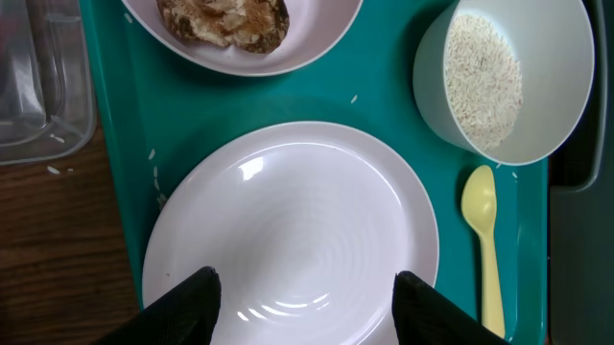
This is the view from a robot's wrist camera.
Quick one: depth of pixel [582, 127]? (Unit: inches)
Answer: 9.6 inches.
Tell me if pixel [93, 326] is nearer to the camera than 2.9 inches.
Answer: No.
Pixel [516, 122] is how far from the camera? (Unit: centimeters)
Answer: 22.7 centimeters.
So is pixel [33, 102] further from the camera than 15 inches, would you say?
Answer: No.
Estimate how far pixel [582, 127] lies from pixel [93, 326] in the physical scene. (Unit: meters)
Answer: 0.373 meters.
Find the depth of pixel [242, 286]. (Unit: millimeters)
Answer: 198 millimeters.
